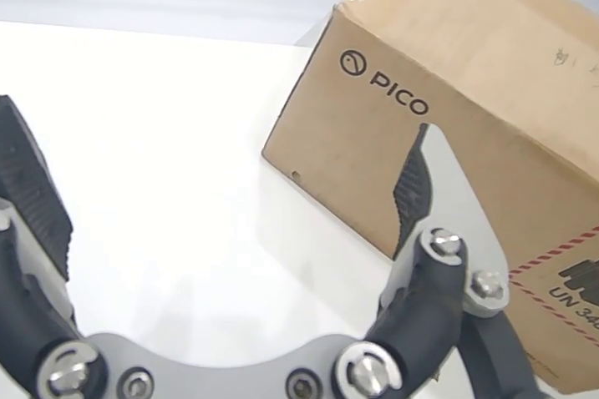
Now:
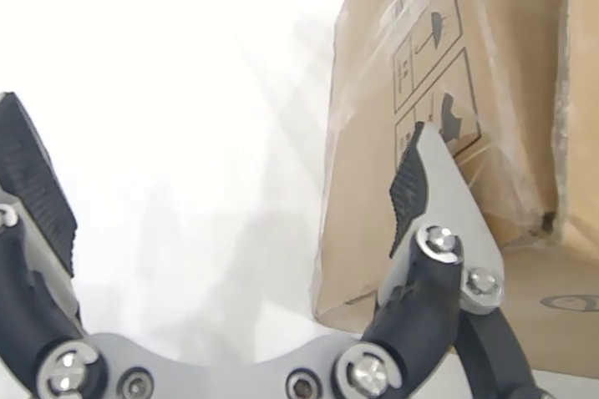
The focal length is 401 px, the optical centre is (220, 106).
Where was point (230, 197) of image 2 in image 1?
[275, 234]
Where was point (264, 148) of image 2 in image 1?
[305, 204]
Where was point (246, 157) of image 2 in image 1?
[291, 208]
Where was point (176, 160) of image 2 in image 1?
[239, 197]
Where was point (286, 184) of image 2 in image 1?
[318, 235]
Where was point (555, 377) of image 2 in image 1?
out of view
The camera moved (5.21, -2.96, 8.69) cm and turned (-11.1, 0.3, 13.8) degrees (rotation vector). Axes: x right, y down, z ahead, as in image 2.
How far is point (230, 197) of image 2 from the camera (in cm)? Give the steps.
In image 1: (275, 234)
Lens distortion: small
Corrected for the turn = (275, 234) rotated by (11.1, -0.3, -13.8) degrees = (290, 137)
Shift in x = 290 − 230 = 60 px
Pixels from centre = 290 − 220 = 70 px
Depth = (focal length × move right − pixels from centre × move ahead) / shift = (401 × 5.21 − 70 × 8.69) / 60 = (2089.21 − 608.3) / 60 = 1480.91 / 60 = 24.7 cm
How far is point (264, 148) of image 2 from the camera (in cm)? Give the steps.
In image 1: (305, 204)
Lens distortion: small
Corrected for the turn = (305, 204) rotated by (11.1, -0.3, -13.8) degrees = (312, 103)
Shift in x = 312 − 264 = 48 px
Pixels from centre = 312 − 220 = 92 px
Depth = (focal length × move right − pixels from centre × move ahead) / shift = (401 × 5.21 − 92 × 8.69) / 48 = (2089.21 − 799.48) / 48 = 1289.73 / 48 = 26.9 cm
